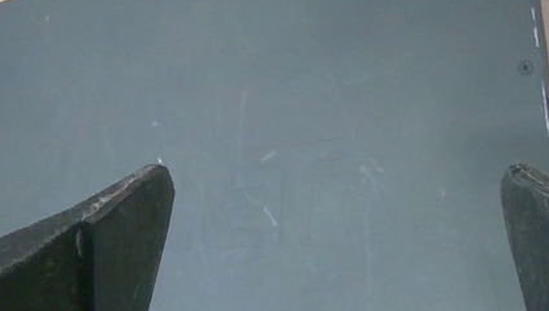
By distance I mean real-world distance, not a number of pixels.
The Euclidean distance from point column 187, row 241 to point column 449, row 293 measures 0.14 meters.
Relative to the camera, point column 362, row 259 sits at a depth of 0.25 meters.
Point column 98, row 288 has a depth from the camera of 0.11 meters.
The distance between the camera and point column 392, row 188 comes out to 0.24 meters.
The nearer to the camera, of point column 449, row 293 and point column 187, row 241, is point column 449, row 293.
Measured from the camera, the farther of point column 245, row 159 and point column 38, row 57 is point column 38, row 57.
